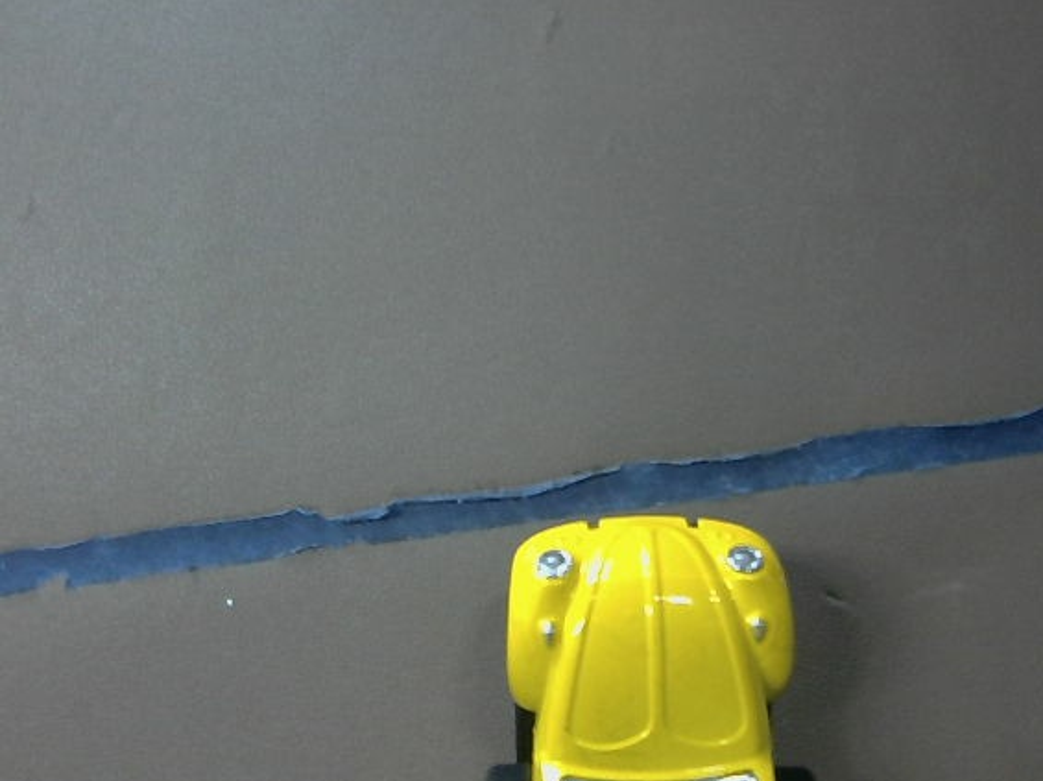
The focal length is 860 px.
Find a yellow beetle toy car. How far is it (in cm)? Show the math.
Position in the image: (654, 637)
Edge pixels: (508, 654), (792, 654)
Size in pixels = 792 - 508 = 284 px
Physical size ~ 4.7 cm
Depth = focal length * physical size / size in pixels = 860 * 4.7 / 284 = 14.2 cm
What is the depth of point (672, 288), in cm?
18.6
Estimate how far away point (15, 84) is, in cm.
19.6
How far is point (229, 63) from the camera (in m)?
0.20
